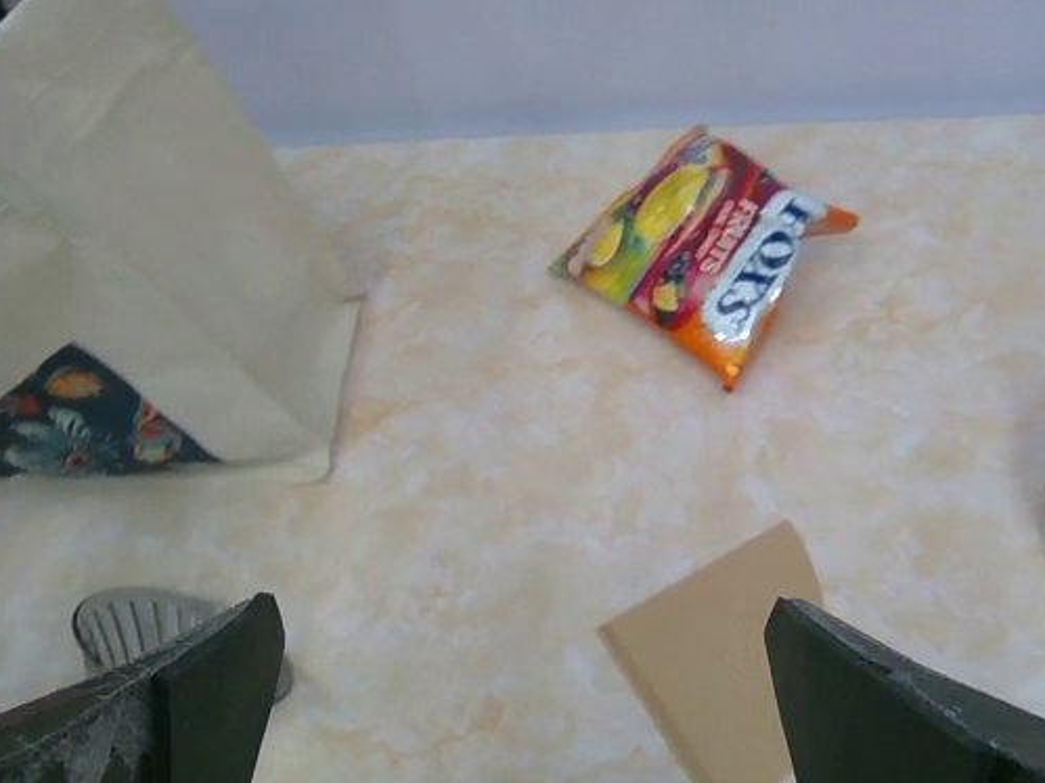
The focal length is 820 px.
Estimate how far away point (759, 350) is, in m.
0.491
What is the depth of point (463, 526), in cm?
47.3
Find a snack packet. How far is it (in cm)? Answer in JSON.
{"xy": [696, 245], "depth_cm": 47.6}
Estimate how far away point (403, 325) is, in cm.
54.7
